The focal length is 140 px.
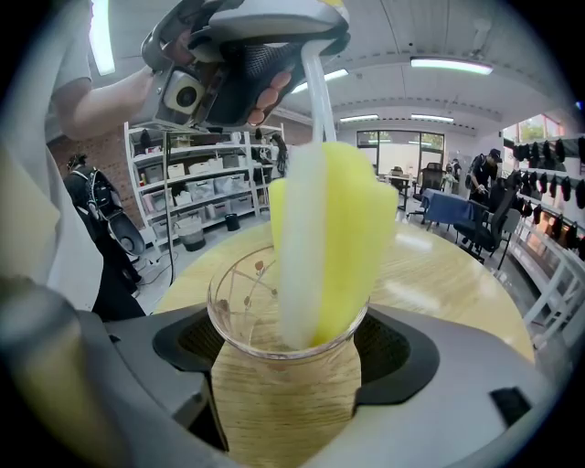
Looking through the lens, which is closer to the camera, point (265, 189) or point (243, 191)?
point (243, 191)

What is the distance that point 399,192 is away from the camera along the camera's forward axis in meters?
3.99

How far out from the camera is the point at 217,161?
2116 mm

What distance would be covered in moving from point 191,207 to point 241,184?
992mm

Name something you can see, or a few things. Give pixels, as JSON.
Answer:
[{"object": "glass cup", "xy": [249, 315]}]

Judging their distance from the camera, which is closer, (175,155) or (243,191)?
(175,155)

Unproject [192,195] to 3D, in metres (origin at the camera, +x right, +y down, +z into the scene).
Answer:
(-1.547, -0.641, 1.891)

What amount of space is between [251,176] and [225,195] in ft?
2.29

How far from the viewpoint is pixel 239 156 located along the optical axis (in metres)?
2.33

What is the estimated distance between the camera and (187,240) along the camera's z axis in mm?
1633

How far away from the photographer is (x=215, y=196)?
2.19 meters

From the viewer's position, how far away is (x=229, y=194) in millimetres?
2321

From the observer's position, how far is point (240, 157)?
2349 millimetres

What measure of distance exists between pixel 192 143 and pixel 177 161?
0.48m

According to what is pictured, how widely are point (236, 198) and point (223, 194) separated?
10.76 inches

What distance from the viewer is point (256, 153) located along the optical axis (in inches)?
102.95

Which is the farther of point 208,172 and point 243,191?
point 243,191

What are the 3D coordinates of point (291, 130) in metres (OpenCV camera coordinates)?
(0.039, -3.167, 3.577)
